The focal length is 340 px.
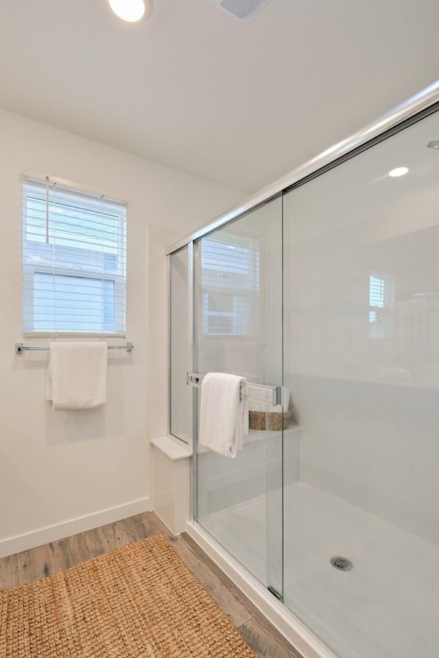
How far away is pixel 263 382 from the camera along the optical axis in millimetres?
1569

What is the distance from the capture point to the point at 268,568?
152 centimetres

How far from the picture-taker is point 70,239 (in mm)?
2003

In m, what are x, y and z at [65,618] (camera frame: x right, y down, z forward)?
(-0.63, 1.19, 1.42)

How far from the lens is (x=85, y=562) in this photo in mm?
1775

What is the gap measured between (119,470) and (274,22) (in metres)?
2.44

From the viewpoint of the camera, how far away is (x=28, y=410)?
1.89 m

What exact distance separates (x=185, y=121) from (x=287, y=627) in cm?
244

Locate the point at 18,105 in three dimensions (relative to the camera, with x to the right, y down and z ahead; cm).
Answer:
(-106, -117, 178)

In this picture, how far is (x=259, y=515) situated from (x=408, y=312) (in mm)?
1152

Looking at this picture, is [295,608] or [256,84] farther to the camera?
[256,84]

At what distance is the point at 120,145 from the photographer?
214cm

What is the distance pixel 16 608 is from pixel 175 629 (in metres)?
0.69

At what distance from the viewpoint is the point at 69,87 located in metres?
1.65

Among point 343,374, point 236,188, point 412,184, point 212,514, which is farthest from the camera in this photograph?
point 236,188

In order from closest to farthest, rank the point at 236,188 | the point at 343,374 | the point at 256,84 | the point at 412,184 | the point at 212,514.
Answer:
the point at 412,184 < the point at 343,374 < the point at 256,84 < the point at 212,514 < the point at 236,188

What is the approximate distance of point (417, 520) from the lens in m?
1.21

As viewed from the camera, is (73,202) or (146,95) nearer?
(146,95)

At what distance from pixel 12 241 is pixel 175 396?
1.33 metres

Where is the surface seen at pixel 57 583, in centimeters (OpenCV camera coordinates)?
(-76, 119, 162)

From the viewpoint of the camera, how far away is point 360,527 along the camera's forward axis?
136 centimetres

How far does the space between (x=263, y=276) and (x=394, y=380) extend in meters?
0.71

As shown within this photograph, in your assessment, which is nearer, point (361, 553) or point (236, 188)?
point (361, 553)
